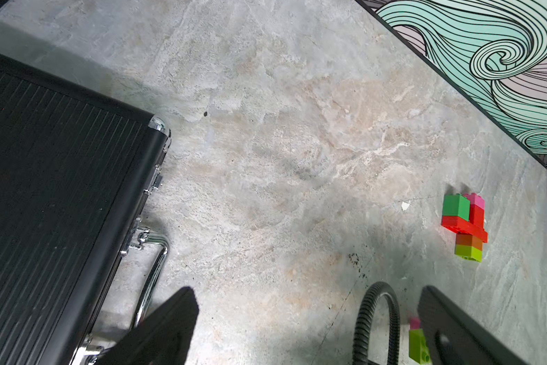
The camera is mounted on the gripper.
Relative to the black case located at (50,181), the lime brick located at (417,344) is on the right in the image.
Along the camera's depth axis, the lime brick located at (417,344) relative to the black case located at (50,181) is farther.
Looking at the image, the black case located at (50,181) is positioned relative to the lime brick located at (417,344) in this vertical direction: up.
